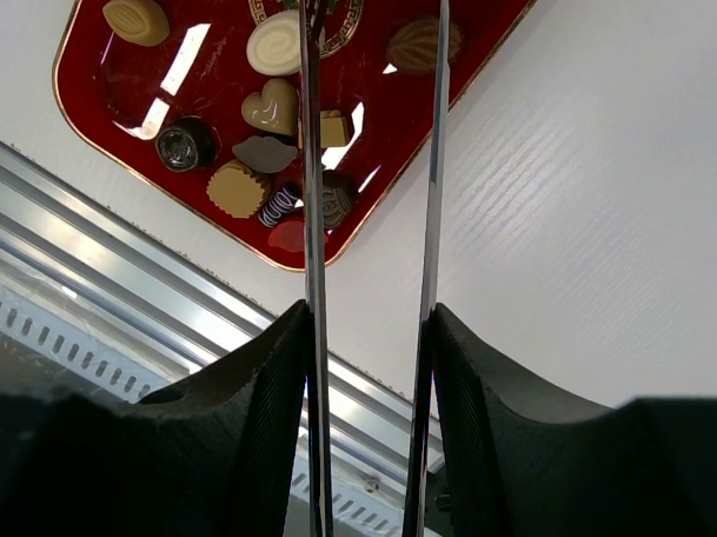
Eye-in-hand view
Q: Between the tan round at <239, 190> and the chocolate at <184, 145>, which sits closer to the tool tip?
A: the tan round
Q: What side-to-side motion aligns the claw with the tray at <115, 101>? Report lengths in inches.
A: left by 5.4 inches
